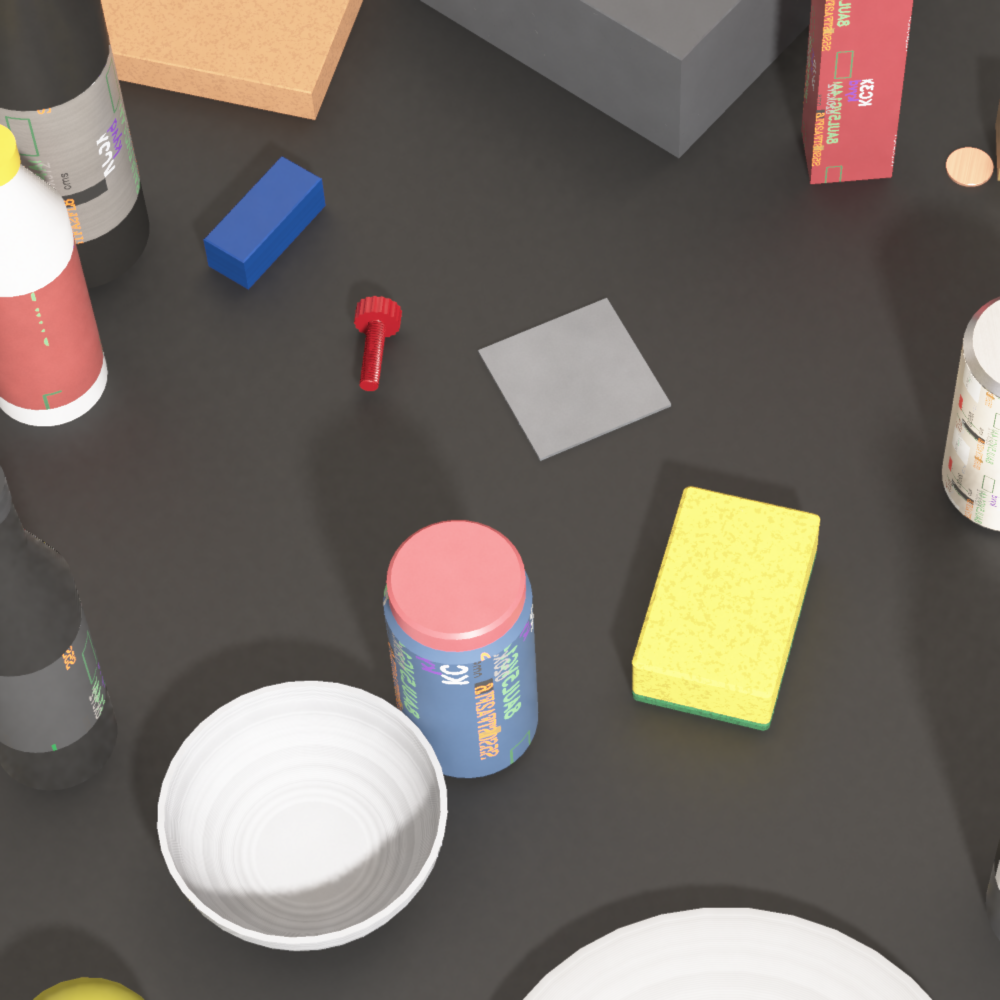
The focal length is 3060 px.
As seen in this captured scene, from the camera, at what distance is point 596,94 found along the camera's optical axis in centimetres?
166.7

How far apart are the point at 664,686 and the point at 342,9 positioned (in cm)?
45.6

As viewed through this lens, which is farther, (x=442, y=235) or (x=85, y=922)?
(x=442, y=235)

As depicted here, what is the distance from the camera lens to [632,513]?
154.1 centimetres

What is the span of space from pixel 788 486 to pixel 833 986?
277 millimetres

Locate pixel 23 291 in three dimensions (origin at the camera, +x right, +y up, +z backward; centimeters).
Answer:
(-23.1, 10.1, -148.2)

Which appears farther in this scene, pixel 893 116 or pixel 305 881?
pixel 893 116

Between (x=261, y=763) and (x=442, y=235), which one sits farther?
(x=442, y=235)

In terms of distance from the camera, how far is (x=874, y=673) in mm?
1489

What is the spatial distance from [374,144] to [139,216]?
14.0 centimetres

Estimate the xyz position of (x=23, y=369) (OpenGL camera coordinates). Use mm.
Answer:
(-239, 65, -1537)

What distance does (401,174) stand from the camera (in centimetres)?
165.9

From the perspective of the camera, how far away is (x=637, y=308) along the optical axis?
1607mm

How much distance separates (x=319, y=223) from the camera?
1.64m

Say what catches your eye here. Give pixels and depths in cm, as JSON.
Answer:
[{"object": "coin", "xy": [969, 167], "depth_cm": 164.6}, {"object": "bowl", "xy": [303, 815], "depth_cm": 145.5}]

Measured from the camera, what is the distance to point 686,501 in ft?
4.93

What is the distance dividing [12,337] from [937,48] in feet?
1.78

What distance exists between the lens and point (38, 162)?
1533 millimetres
